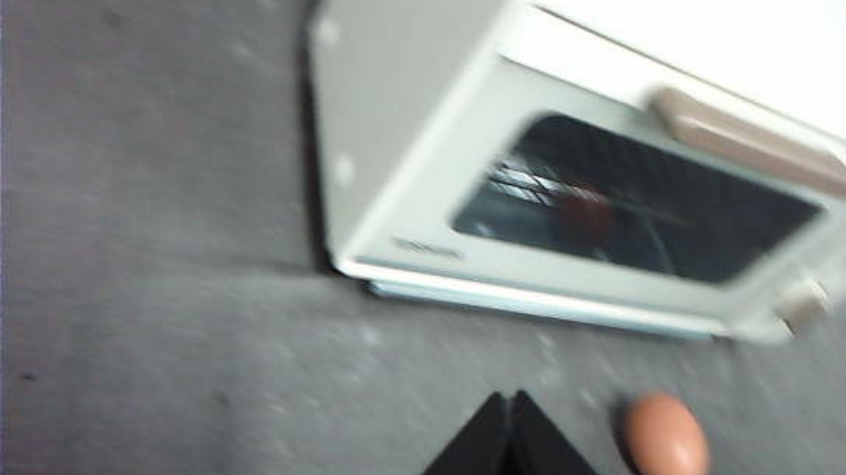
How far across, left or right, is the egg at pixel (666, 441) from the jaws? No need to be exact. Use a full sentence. The lateral shift required before the jaws line up with the egg at pixel (666, 441) is 9 cm right.
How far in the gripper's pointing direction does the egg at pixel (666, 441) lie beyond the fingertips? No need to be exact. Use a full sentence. Projected onto the approach axis, the distance from the fingertips to the egg at pixel (666, 441) comes to 24 cm.
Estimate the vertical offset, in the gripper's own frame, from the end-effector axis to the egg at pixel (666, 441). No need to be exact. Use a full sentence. In the gripper's frame, the egg at pixel (666, 441) sits relative to its pointing line, up or down, at 18 cm down.
